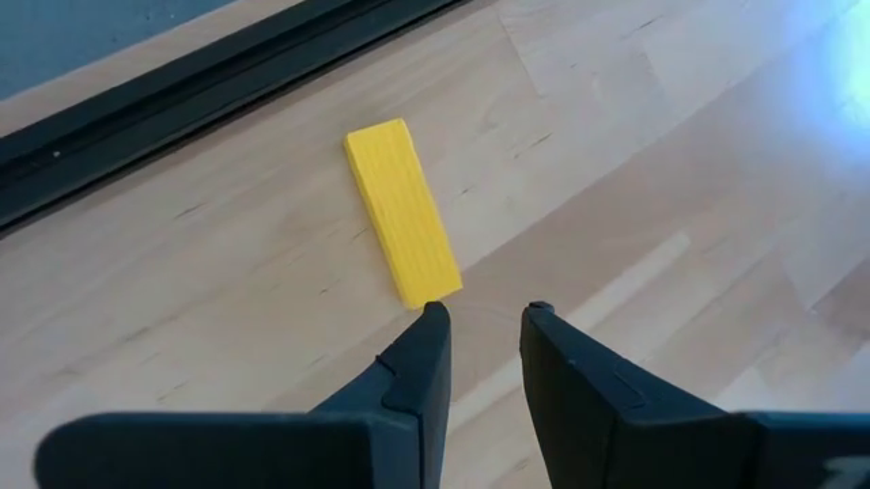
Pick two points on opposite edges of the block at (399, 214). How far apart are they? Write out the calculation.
Real size ≈ 2.6 cm
Endpoints: (372, 225), (433, 202)
Apparent size = √((433 - 372)² + (225 - 202)²) = 65 px
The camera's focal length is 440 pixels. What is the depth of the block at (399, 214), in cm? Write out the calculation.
Depth = focal length × real size / apparent size = 440 × 2.6 / 65 = 17.6 cm
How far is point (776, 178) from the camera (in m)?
0.260
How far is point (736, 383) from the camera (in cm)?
25.2
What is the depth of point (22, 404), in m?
0.141
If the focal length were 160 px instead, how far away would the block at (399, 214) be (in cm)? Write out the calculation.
Depth = focal length × real size / apparent size = 160 × 2.6 / 65 = 6.4 cm
